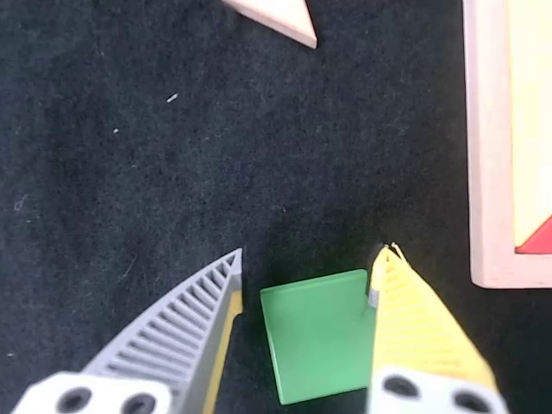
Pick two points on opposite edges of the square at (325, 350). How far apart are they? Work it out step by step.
True size ≈ 3.5 cm
Edge pixels: (311, 278), (335, 394)
Apparent size = √((335 − 311)² + (394 − 278)²) = 118 px
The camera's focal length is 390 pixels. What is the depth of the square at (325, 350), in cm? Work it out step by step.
Depth = focal length × true size / apparent size = 390 × 3.5 / 118 = 11.6 cm
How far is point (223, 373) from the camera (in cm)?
13.2
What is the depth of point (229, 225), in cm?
13.1
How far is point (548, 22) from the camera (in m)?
0.12
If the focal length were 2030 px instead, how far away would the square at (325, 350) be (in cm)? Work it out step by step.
Depth = focal length × true size / apparent size = 2030 × 3.5 / 118 = 60.2 cm
